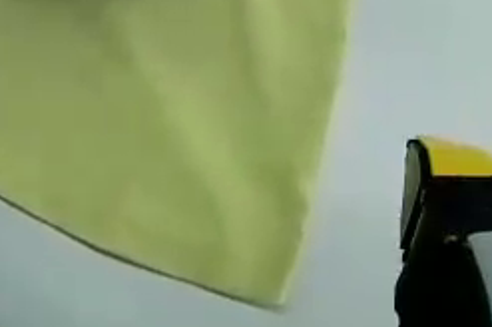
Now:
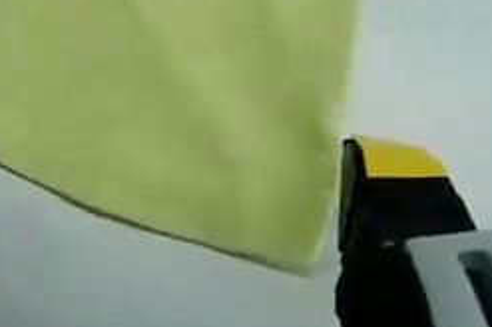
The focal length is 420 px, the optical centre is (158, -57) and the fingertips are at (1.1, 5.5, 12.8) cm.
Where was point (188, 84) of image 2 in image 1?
[183, 143]
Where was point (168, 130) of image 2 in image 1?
[164, 183]
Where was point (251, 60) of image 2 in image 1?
[241, 120]
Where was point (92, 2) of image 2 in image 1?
[101, 68]
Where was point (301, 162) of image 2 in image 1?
[280, 213]
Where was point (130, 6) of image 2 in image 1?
[134, 72]
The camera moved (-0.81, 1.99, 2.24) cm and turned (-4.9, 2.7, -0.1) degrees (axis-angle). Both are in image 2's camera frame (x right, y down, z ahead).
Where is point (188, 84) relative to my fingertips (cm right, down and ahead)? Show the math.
Same point in image 1: (183, 143)
Lens distortion: large, but it mostly cancels out here
With the camera's turn undone = (183, 143) rotated by (4.9, -2.7, 0.1) degrees = (162, 100)
Shift in x = 162 - 188 = -26 px
Pixels from centre = 162 - 158 = 4 px
Depth = (focal length · move right - pixels from centre · move ahead) / shift = (420 · (-0.81) - 4 · 2.24) / (-26) = (-340.2 - 8.96) / (-26) = -349.16 / (-26) = 13.4 cm
Right of the camera ≈ 1.0 cm
Down from the camera ≈ 4.7 cm
Offset = (right, down, depth) - fingertips = (1.0, 4.7, 13.4) - (1.1, 5.5, 12.8) = (-0.1, -0.8, 0.6) cm
Between the fingers? maybe
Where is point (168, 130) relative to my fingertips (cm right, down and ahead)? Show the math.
Same point in image 1: (164, 183)
Lens distortion: large, but it mostly cancels out here
With the camera's turn undone = (164, 183) rotated by (4.9, -2.7, 0.1) degrees = (144, 138)
Shift in x = 144 - 168 = -24 px
Pixels from centre = 144 - 158 = -14 px
Depth = (focal length · move right - pixels from centre · move ahead) / shift = (420 · (-0.81) - (-14) · 2.24) / (-24) = (-340.2 - (-31.36)) / (-24) = -308.84 / (-24) = 12.9 cm
Right of the camera ≈ 0.3 cm
Down from the camera ≈ 6.2 cm
Offset = (right, down, depth) - fingertips = (0.3, 6.2, 12.9) - (1.1, 5.5, 12.8) = (-0.8, 0.7, 0.1) cm
Between the fingers? yes
